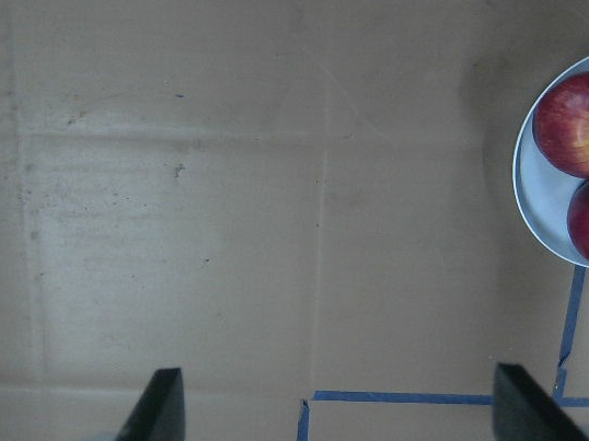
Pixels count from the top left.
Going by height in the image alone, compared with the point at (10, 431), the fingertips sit higher.
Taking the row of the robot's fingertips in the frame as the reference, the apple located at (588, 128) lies above it.
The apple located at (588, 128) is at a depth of 13.9 inches.
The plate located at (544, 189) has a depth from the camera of 16.8 inches.
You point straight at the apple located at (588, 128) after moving 7.4 inches to the right and 3.3 inches up.
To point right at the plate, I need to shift 7.6 inches to the right and 1.4 inches up.
